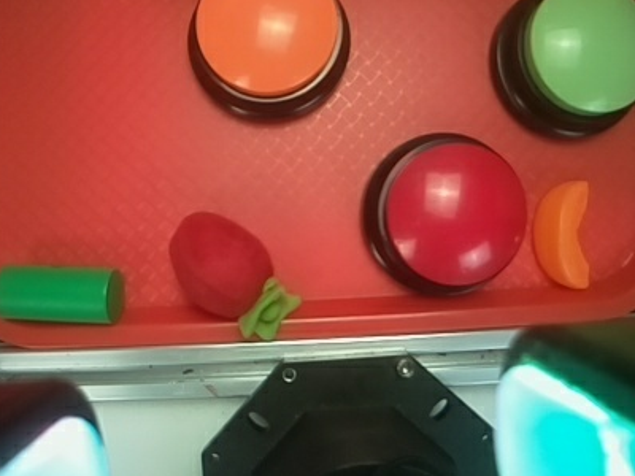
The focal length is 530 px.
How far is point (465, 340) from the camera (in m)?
0.284
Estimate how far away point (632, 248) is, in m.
0.296
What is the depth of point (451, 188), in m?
0.261
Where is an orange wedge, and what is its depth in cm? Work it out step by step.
Position in the image: (562, 237)
Edge pixels: (560, 185), (562, 286)
Size in pixels = √((562 − 560)² + (286 − 185)²) = 101 px
Physical size ≈ 5.6 cm
Distance from the camera = focal length × physical size / size in pixels = 530 × 5.6 / 101 = 29.4 cm
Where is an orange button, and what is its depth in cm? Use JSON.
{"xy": [269, 30], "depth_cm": 26.5}
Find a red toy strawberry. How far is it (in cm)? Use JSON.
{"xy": [216, 262], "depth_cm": 26.8}
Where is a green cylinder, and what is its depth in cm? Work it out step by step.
Position in the image: (59, 294)
Edge pixels: (57, 322), (58, 266)
Size in pixels = √((58 − 57)² + (322 − 266)²) = 56 px
Physical size ≈ 2.9 cm
Distance from the camera = focal length × physical size / size in pixels = 530 × 2.9 / 56 = 27.4 cm
